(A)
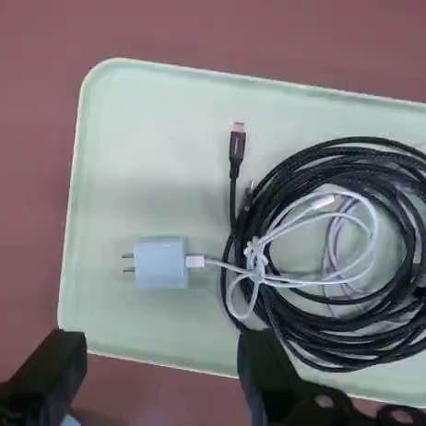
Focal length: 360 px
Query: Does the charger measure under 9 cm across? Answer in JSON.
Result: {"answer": true}
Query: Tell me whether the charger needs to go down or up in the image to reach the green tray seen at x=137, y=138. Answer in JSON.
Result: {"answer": "up"}
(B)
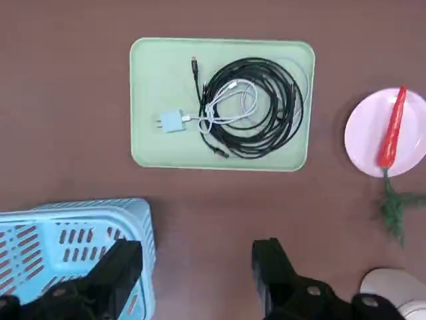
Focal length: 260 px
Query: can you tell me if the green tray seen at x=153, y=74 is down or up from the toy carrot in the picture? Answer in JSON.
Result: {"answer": "up"}
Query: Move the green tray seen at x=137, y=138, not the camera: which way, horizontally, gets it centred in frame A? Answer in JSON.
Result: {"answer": "right"}
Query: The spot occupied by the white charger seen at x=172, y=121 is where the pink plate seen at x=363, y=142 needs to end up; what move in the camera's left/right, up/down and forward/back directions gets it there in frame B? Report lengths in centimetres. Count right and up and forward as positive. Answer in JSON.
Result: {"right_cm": -41, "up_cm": 5, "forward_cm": 0}
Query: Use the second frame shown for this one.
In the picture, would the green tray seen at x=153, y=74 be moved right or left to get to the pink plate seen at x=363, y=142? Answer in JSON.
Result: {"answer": "right"}
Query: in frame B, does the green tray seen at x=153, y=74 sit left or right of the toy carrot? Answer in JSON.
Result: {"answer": "left"}
